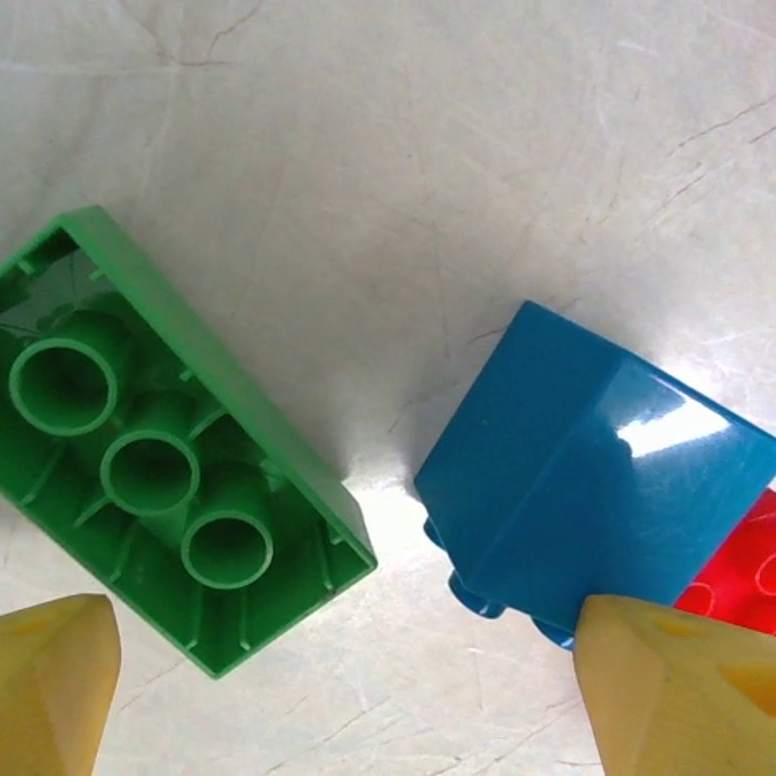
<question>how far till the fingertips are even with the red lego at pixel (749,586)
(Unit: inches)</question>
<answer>0.6 inches.</answer>
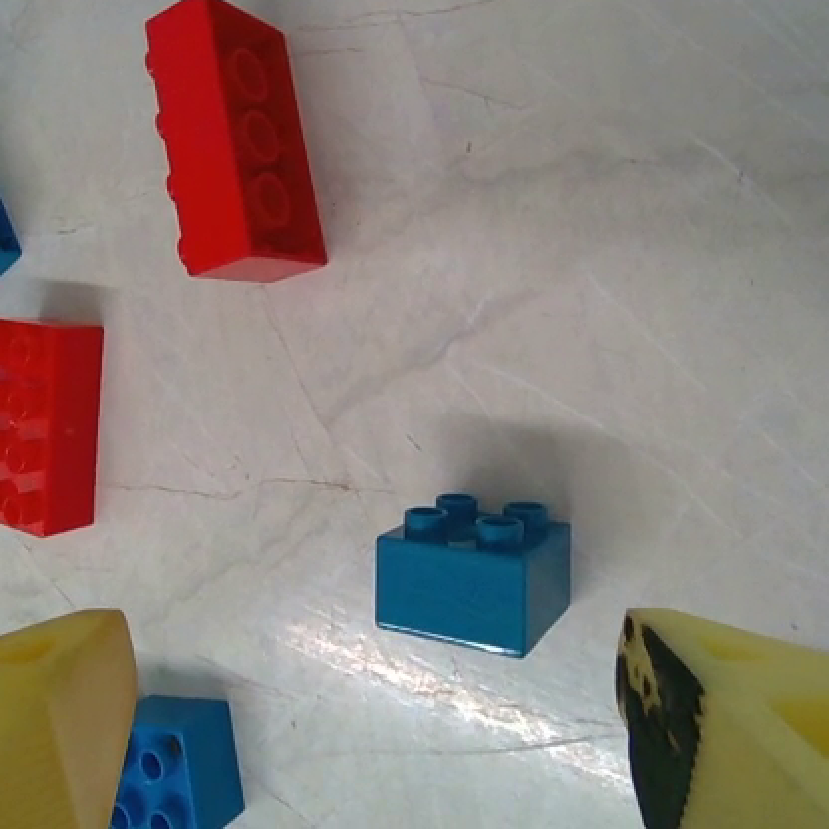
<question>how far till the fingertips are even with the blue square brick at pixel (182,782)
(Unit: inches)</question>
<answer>2.6 inches.</answer>
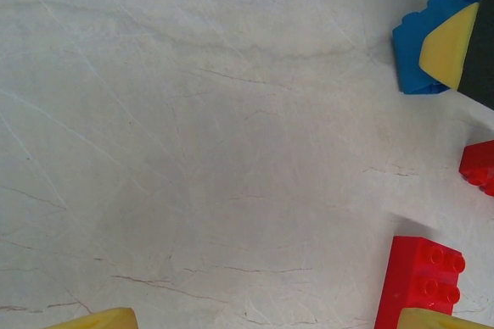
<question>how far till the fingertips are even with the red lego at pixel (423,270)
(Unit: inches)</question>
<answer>2.6 inches.</answer>
